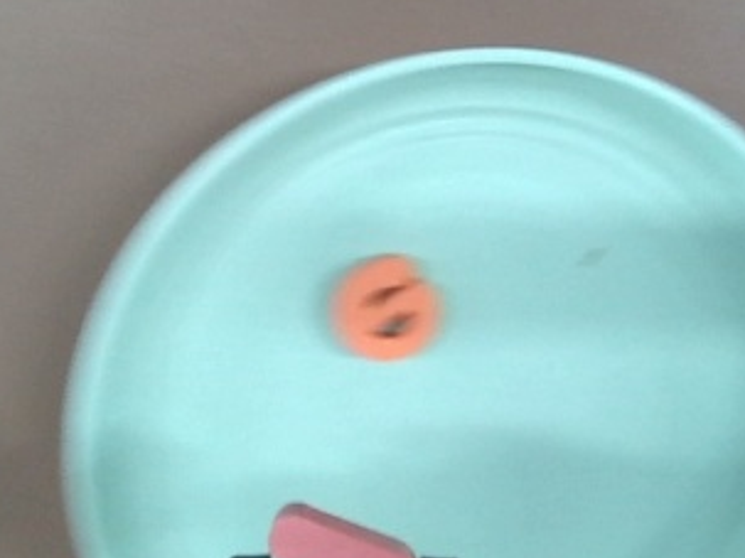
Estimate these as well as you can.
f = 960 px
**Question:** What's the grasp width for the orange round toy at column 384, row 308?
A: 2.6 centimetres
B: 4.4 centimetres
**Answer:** A

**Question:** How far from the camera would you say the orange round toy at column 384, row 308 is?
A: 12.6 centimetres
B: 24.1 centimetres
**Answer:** B

